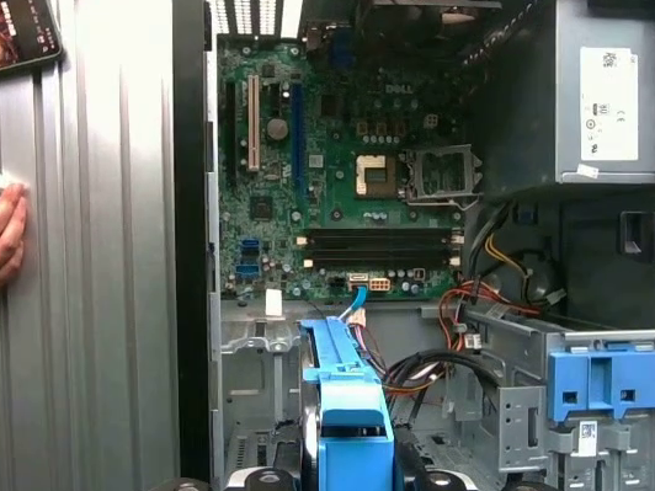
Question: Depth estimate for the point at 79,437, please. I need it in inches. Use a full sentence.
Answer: Seen from the camera, the point at 79,437 lies at a depth of 17.8 inches.

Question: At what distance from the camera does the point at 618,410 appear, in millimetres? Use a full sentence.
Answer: The point at 618,410 appears at a camera distance of 338 millimetres.

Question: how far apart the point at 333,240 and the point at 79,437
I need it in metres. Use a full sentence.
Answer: The distance of the point at 333,240 from the point at 79,437 is about 0.312 metres.

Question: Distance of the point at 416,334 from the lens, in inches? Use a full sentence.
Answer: The point at 416,334 lies at roughly 19.4 inches from the camera.

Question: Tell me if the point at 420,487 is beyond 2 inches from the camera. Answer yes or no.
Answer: Yes

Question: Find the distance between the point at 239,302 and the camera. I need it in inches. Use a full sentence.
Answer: The point at 239,302 lies at roughly 18.1 inches from the camera.

